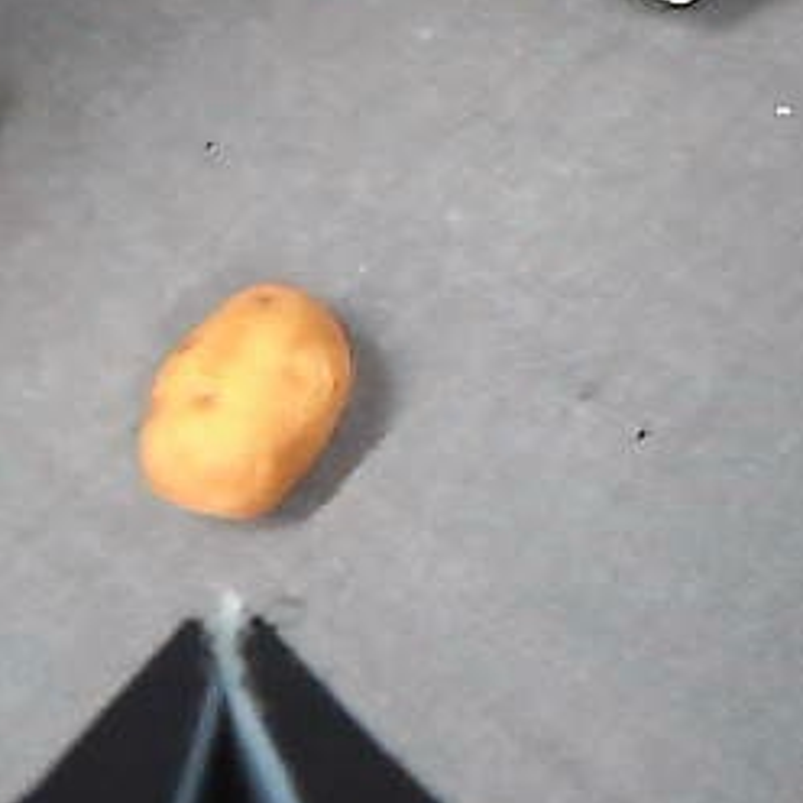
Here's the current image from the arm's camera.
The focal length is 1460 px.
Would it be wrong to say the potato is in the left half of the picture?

no

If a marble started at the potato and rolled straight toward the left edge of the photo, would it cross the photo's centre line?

no

